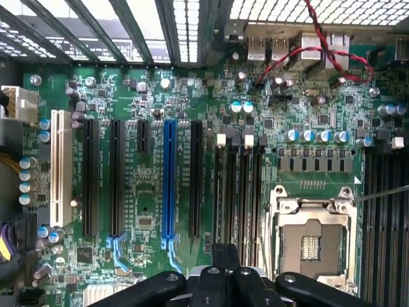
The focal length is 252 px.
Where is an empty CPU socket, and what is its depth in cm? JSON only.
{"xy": [313, 240], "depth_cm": 20.6}
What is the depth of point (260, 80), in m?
0.183
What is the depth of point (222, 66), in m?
0.201
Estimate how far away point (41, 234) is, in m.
0.189
